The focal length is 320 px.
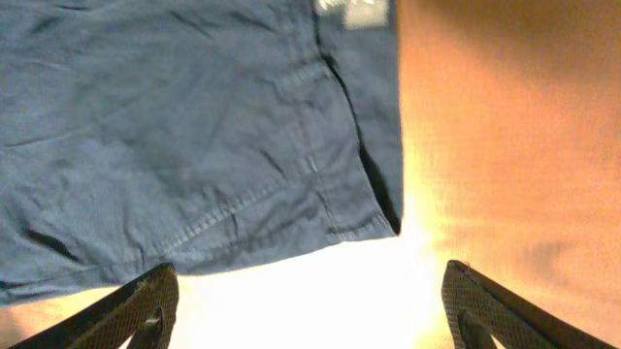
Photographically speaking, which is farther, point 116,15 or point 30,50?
point 30,50

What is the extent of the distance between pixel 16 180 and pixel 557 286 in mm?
514

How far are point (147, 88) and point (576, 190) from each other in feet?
1.123

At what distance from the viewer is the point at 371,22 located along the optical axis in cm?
22.1

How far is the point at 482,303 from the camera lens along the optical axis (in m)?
0.074

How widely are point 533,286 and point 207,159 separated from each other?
0.279 meters

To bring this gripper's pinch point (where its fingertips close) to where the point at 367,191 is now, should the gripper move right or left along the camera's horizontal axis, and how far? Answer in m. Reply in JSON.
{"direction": "right", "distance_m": 0.047}

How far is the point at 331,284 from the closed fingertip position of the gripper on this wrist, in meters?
0.192

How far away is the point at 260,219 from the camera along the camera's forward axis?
0.905 ft

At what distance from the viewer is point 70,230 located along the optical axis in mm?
330

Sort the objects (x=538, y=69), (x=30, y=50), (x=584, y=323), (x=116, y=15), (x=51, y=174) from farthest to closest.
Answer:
(x=51, y=174), (x=30, y=50), (x=116, y=15), (x=584, y=323), (x=538, y=69)

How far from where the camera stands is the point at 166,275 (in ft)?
0.295

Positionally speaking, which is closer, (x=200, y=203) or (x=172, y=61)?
(x=172, y=61)

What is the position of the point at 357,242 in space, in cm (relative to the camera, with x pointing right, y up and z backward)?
(4.1, -5.8, -26.1)

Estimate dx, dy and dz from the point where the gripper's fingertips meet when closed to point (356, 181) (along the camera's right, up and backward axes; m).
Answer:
(0.039, 0.028, -0.154)

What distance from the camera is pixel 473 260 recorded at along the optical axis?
9.51 inches

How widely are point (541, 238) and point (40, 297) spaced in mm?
501

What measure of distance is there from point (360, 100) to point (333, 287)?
0.161 metres

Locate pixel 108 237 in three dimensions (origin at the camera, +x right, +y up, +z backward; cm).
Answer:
(-20.5, -6.6, -32.2)

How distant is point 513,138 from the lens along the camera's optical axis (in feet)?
0.712

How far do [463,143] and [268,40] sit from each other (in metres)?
0.164

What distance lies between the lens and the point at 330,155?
249 mm

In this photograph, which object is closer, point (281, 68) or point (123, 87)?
point (281, 68)

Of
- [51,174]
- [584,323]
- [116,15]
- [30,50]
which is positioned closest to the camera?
[584,323]

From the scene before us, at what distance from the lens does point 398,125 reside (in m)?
0.233

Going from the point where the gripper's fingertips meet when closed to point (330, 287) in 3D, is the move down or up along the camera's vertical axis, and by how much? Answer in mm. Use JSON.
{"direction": "down", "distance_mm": 66}

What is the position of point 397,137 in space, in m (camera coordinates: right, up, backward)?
(0.067, 0.027, -0.235)
